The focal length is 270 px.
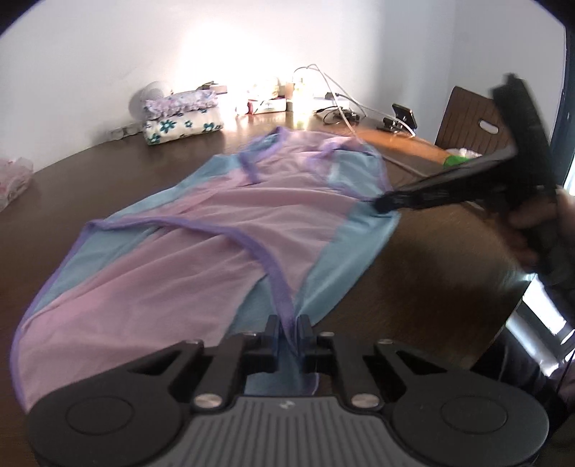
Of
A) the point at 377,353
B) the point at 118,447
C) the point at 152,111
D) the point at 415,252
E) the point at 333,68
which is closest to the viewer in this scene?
the point at 118,447

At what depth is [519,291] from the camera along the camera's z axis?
20.0 cm

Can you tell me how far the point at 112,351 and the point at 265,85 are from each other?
2.582ft

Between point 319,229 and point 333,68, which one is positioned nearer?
point 319,229

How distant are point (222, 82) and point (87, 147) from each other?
42.8 cm

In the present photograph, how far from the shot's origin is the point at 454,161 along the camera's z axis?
0.39 metres

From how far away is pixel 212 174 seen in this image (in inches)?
12.77

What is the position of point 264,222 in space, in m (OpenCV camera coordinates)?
(-0.023, -0.035, 0.245)

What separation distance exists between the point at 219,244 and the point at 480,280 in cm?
24.5

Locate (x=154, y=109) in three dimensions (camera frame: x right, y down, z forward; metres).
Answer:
(-0.258, -0.289, 0.402)

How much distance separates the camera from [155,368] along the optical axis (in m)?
0.07

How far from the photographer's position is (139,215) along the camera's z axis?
0.26 meters

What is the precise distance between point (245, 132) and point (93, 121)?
45.6 cm

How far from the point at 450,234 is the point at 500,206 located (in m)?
0.10

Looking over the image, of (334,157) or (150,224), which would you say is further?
(334,157)

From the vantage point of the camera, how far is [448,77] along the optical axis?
0.92 meters

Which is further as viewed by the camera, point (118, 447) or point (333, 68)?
point (333, 68)

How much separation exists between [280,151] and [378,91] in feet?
2.53

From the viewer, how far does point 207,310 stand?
0.17 metres

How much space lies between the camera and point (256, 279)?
0.19m

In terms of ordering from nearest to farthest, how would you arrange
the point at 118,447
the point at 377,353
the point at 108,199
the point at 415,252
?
the point at 118,447 < the point at 377,353 < the point at 415,252 < the point at 108,199

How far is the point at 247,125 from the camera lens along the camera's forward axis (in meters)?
0.54

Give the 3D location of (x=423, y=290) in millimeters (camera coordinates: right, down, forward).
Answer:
(110, 24, 200)
